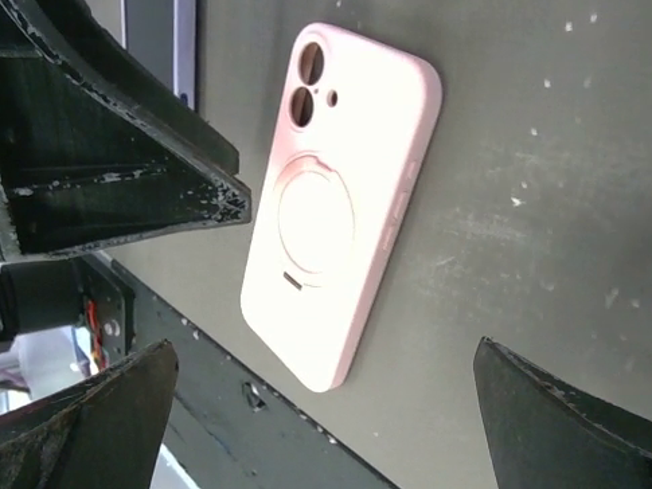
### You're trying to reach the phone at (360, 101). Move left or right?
Easy: right.

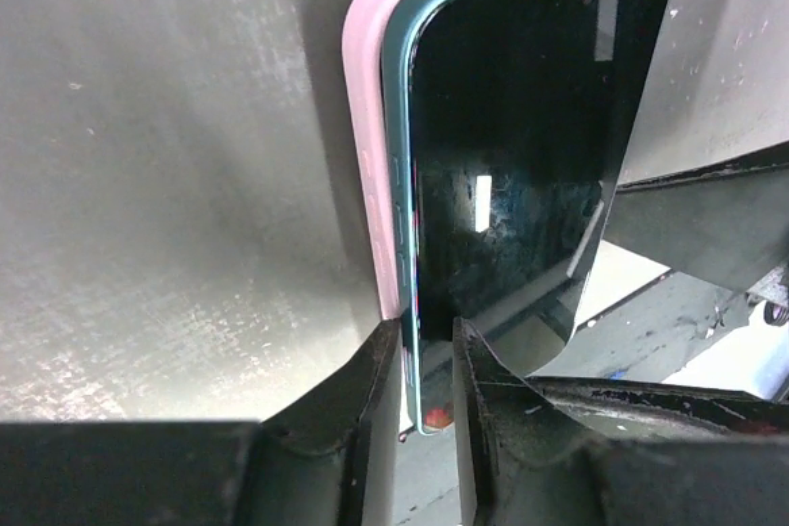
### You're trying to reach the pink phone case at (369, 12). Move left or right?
Easy: left.

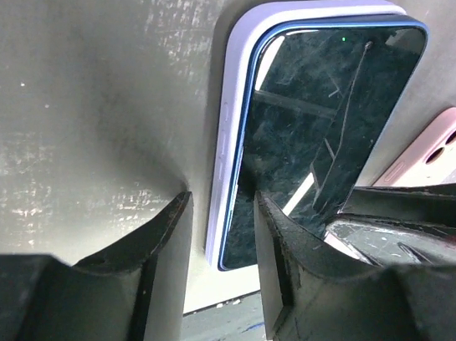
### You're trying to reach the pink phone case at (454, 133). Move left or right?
Easy: right.

